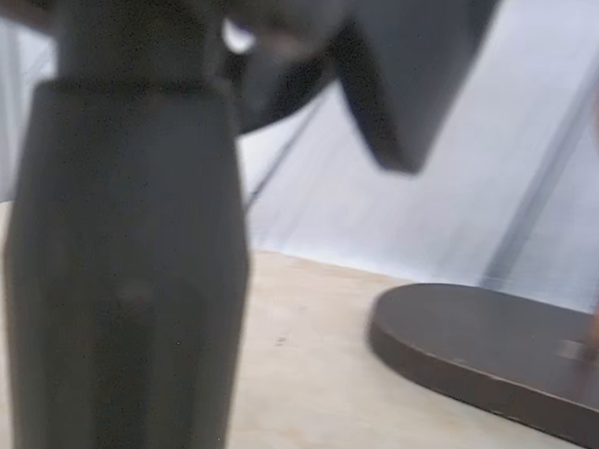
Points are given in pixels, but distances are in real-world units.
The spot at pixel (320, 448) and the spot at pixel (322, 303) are 16.6 cm apart.
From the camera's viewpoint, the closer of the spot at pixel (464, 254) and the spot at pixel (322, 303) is the spot at pixel (322, 303).
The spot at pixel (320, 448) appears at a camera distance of 25.2 cm.
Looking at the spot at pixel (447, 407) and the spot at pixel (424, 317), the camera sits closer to the spot at pixel (447, 407).
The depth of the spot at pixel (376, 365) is 33.6 cm.
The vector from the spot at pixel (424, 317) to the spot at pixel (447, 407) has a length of 6.5 cm.
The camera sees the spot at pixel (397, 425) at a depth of 28.3 cm.
